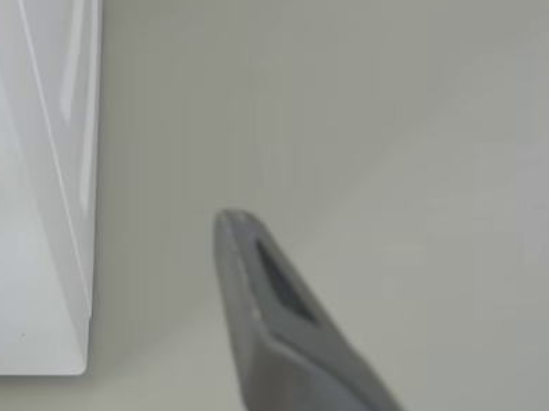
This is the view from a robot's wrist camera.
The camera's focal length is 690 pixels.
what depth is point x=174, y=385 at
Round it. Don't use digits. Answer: Nineteen inches.
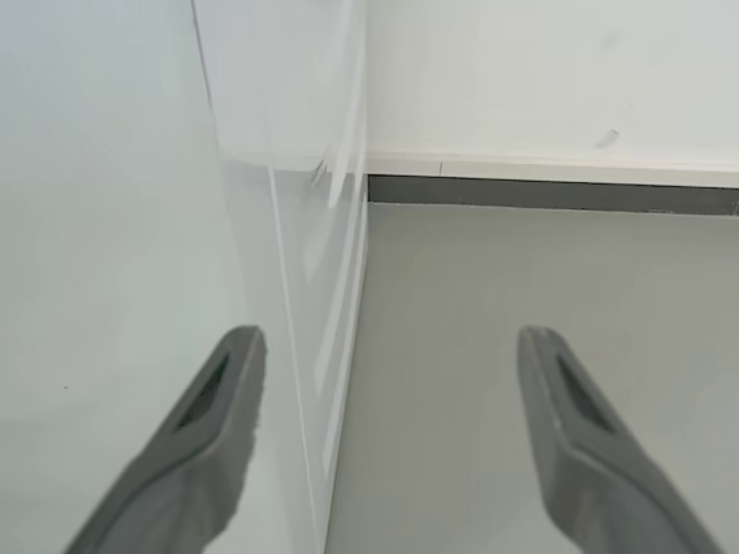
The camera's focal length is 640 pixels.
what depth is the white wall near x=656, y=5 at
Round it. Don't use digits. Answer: Twenty-seven inches.
